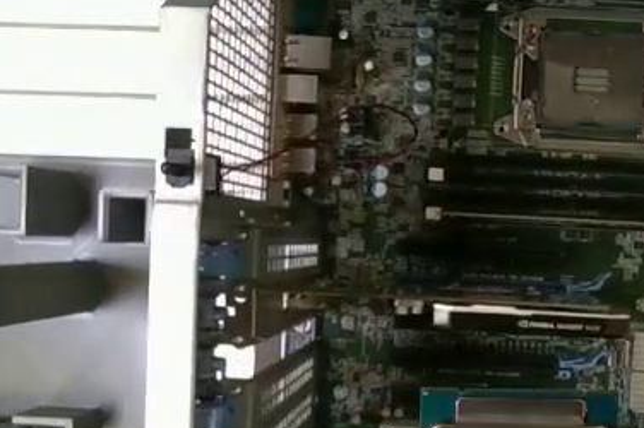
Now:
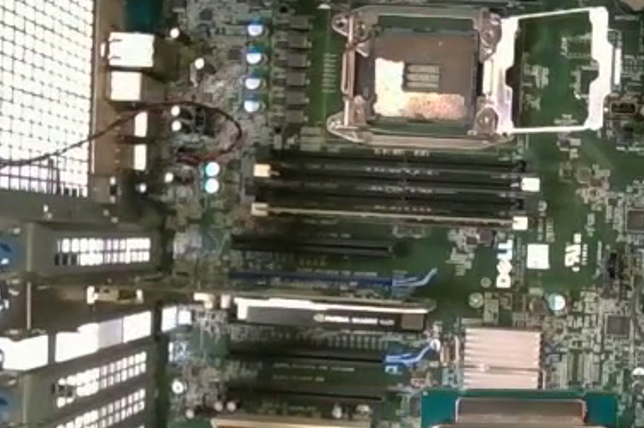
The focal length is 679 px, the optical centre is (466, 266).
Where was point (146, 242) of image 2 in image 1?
[315, 246]
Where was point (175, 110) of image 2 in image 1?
[343, 113]
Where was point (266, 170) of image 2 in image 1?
[440, 173]
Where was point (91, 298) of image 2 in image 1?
[285, 304]
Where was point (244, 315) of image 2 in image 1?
[444, 321]
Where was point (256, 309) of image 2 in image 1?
[458, 314]
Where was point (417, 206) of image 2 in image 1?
[585, 210]
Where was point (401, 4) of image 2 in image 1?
[569, 6]
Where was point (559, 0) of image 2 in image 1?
out of view
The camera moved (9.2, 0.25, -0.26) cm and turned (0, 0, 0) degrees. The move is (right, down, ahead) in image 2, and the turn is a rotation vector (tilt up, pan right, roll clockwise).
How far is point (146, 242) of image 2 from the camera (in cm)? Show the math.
Same point in image 1: (315, 246)
Lens distortion: small
Corrected for the turn = (315, 246) rotated by (0, 0, 0) degrees = (315, 246)
Shift in x = 315 - 146 = 169 px
Pixels from centre = 315 - 466 = -151 px
Depth = (focal length × move right - pixels from centre × move ahead) / shift = (679 × 9.2 - (-151) × (-0.26)) / 169 = (6246.8 - 39.26) / 169 = 6207.54 / 169 = 36.7 cm
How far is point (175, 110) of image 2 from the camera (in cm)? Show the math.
Same point in image 1: (343, 113)
Lens distortion: small
Corrected for the turn = (343, 113) rotated by (0, 0, 0) degrees = (343, 113)
Shift in x = 343 - 175 = 168 px
Pixels from centre = 343 - 466 = -123 px
Depth = (focal length × move right - pixels from centre × move ahead) / shift = (679 × 9.2 - (-123) × (-0.26)) / 168 = (6246.8 - 31.98) / 168 = 6214.82 / 168 = 37.0 cm
